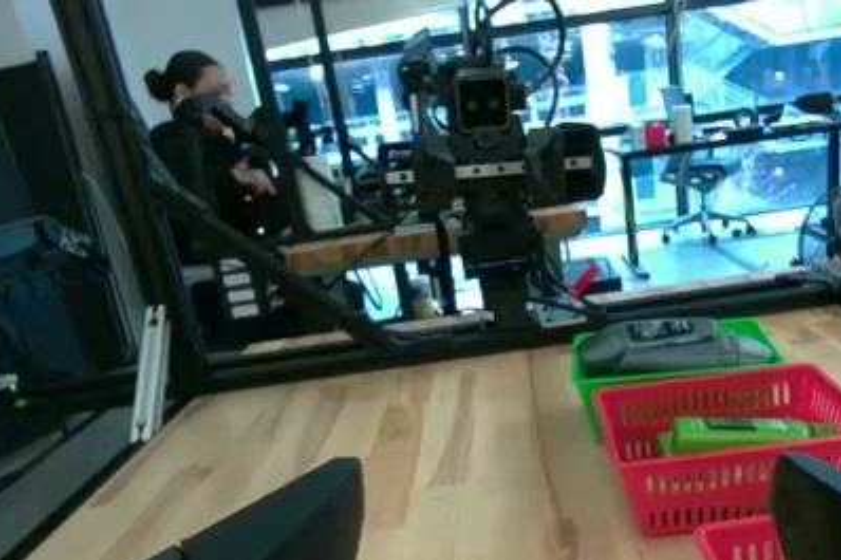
The red basket at column 694, row 489, left of the hand or right of it?

right

What direction, left or right, puts the gripper in line with the green basket at column 590, row 389?

right

What's the z-distance of the red basket at column 694, row 489 from the camera?

39.0 centimeters

After going 28 centimeters forward, am I still short of the green basket at column 590, row 389? Return a boolean.

true

